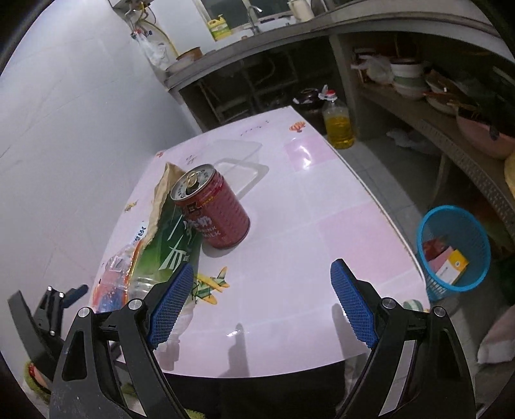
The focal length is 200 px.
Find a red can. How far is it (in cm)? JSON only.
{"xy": [211, 206], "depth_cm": 20.3}
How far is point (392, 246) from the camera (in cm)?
16.4
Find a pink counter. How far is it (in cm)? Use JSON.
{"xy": [322, 232], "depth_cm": 20.9}
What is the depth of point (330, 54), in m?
1.124
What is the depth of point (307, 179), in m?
0.277
